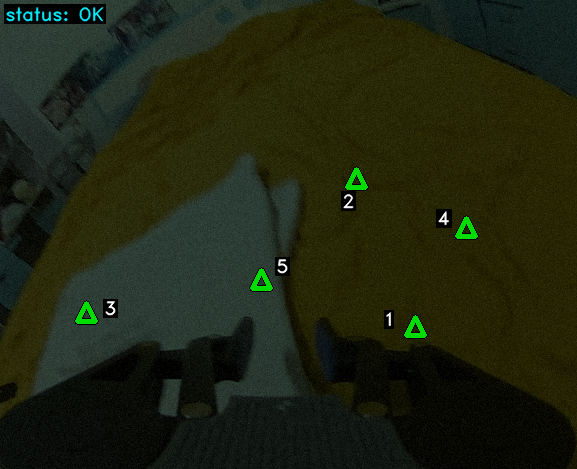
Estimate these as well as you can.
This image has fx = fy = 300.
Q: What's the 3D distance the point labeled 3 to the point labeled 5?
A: About 32.9 centimetres.
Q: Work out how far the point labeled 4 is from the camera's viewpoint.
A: About 18.7 centimetres.
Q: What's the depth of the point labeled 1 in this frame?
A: About 16.0 centimetres.
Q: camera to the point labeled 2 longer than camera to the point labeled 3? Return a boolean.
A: False
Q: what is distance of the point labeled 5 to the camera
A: About 23.4 centimetres.
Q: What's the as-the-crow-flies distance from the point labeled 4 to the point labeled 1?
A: About 8.3 centimetres.
